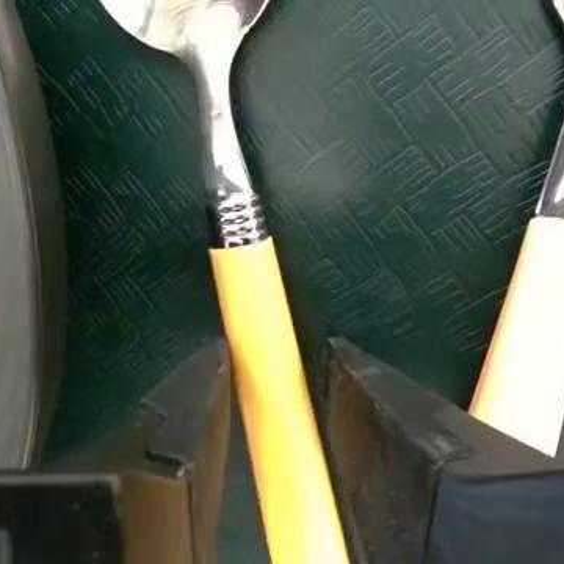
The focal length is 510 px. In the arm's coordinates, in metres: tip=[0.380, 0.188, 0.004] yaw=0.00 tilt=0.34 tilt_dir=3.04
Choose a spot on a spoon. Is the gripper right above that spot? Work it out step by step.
Spoon: pixel (246, 298)
Going straight down, the gripper lands at: (290, 368)
Offset right in the picture: about -0.008 m
Offset up in the picture: about 0.017 m
Picture right, in the arm's axes = (cos(yaw), sin(yaw)) = (cos(0.00), sin(0.00)) = (1.000, 0.000)
Picture up, in the arm's axes = (-sin(yaw), cos(yaw)) = (0.000, 1.000)
Move = offset right * picture right + offset up * picture up = -0.008 * (1.000, 0.000) + 0.017 * (0.000, 1.000) = (-0.008, 0.017) m
Goal = tip + move = (0.380, 0.188) + (-0.008, 0.017) = (0.372, 0.205) m
Distance to move = sqrt((-0.008)^2 + 0.017^2) = 0.019 m
Lined up (within 0.02 m)? 0.019 < 0.02, so yes
